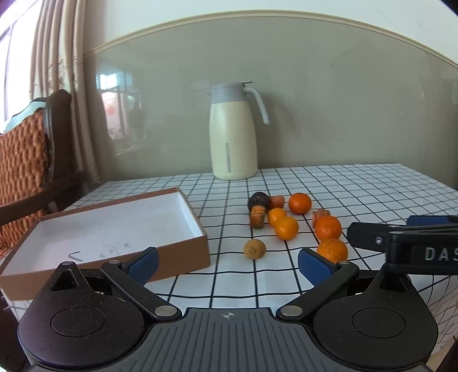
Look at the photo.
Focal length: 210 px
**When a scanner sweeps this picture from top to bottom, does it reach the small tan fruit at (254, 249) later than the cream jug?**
Yes

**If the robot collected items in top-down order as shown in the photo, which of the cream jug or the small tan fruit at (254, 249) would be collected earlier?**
The cream jug

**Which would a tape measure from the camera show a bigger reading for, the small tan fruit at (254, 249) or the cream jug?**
The cream jug

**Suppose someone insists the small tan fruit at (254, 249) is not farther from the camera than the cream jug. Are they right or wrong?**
Right

